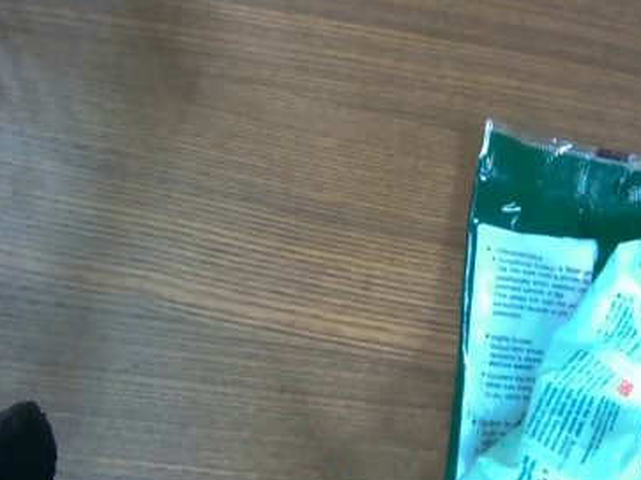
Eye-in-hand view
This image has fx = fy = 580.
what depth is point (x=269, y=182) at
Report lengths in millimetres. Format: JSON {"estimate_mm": 240}
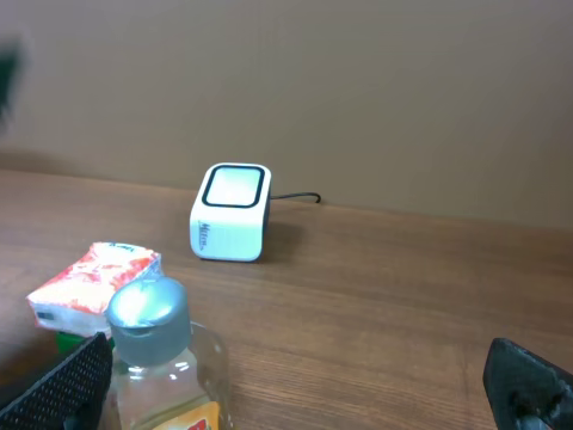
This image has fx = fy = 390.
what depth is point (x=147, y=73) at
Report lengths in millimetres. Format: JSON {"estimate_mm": 631}
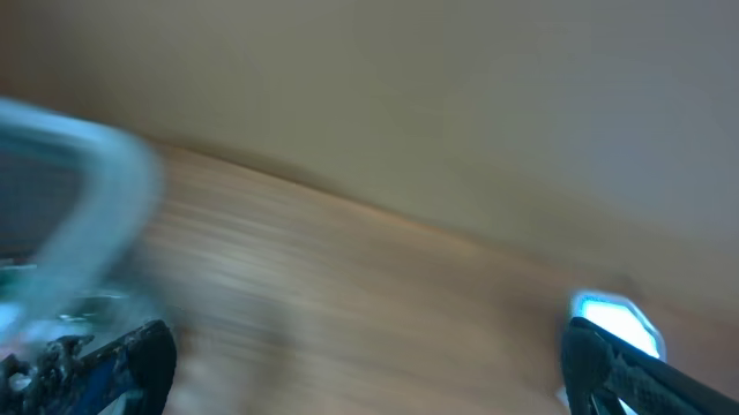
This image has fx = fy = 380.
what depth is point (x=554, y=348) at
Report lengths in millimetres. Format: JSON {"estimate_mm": 503}
